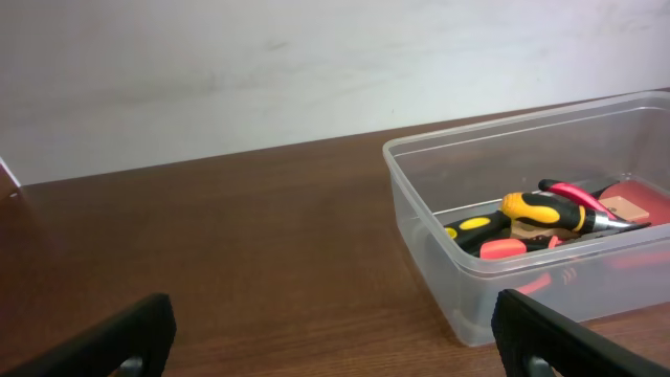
tool tip to the yellow-and-black handled screwdriver seen at (x=538, y=209), distance please
A. 35.6 inches
B. 6.3 inches
C. 20.0 inches
D. 11.2 inches
Answer:
D
left or right to line up w/ the container seen at (x=587, y=145)?
A. right
B. left
Answer:
A
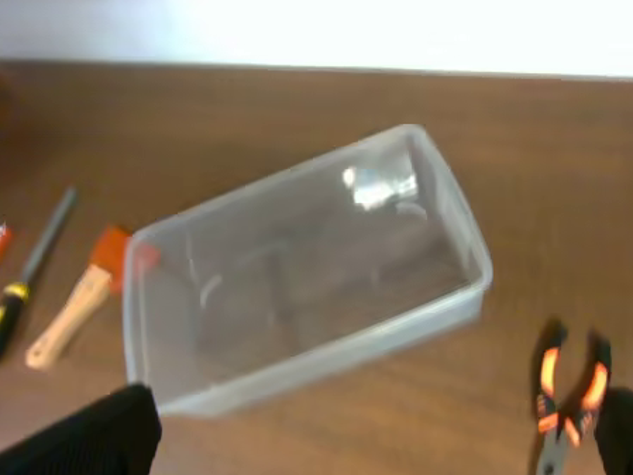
tool tip to the container seen at (x=322, y=268), distance please
A. 36.0 inches
B. 16.4 inches
C. 7.5 inches
Answer:
B
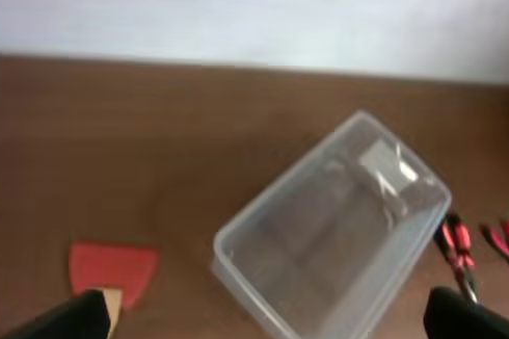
tool tip to the container seen at (x=320, y=246), distance please
A. 35.5 inches
B. 16.1 inches
Answer:
B
